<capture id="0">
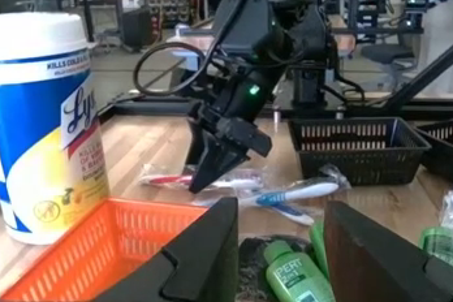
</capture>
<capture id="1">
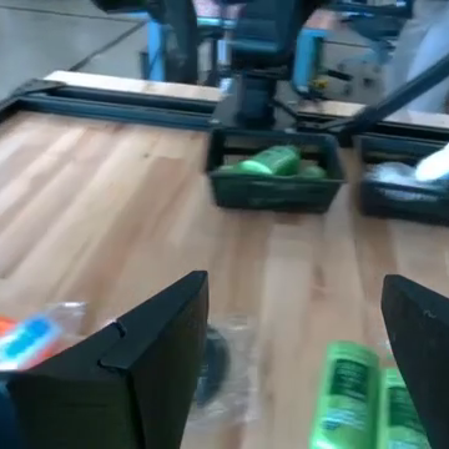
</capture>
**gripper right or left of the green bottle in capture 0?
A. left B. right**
A. left

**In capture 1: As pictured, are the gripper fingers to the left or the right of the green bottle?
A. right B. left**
B. left

